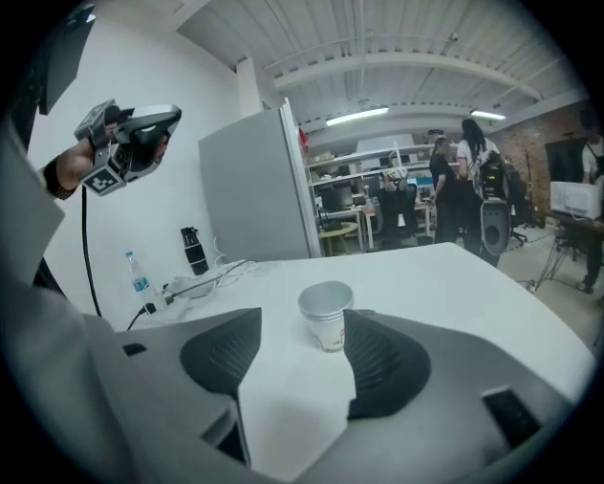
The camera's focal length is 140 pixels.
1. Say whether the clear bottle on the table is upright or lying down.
Upright
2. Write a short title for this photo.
Gripper reaching for paper cups
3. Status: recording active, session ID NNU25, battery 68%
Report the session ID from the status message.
The session ID is NNU25.
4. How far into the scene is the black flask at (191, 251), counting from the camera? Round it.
0.66m
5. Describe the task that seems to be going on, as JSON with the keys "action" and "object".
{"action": "grasping", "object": "stacked paper cups"}
